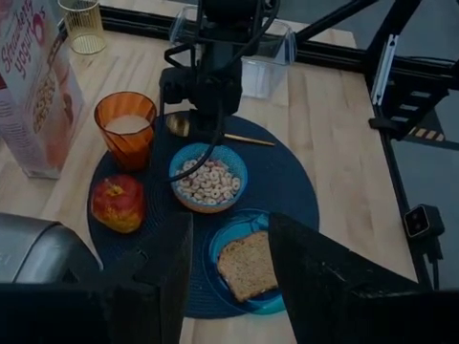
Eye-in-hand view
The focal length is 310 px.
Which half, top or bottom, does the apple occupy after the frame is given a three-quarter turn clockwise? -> bottom
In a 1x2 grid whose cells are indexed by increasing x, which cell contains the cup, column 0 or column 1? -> column 0
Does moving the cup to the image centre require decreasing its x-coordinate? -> no
